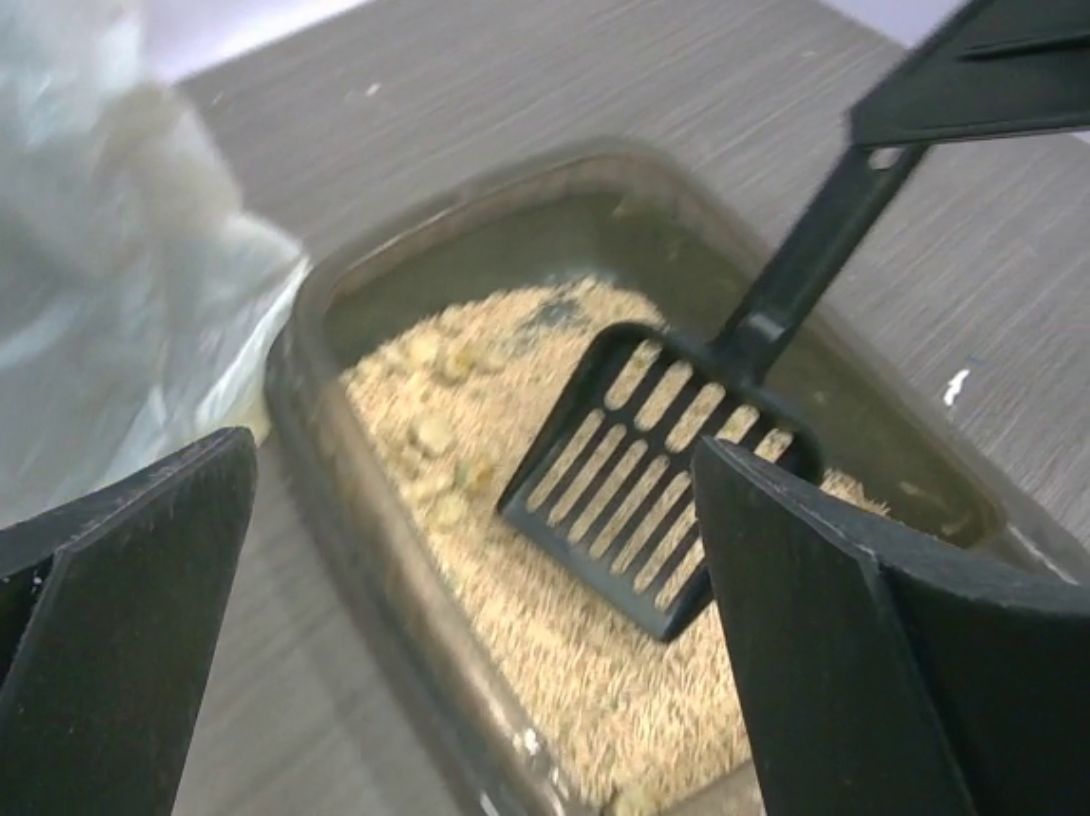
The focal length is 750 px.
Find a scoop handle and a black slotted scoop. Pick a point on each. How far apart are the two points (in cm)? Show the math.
Scoop handle: pixel (864, 181), depth ≈ 24.0 cm
Black slotted scoop: pixel (599, 494), depth ≈ 30.9 cm
Difference across the image ≈ 13.7 cm
Depth difference = 30.9 - 24.0 = 6.9 cm
Straight-line distance = sqrt(difference across the image^2 + depth difference^2) = sqrt(13.7^2 + 6.9^2) = 15.3 cm
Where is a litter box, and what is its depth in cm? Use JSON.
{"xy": [602, 209], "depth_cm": 43.6}
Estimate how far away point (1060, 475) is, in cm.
40.1
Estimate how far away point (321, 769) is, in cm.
31.7
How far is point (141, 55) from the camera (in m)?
0.254
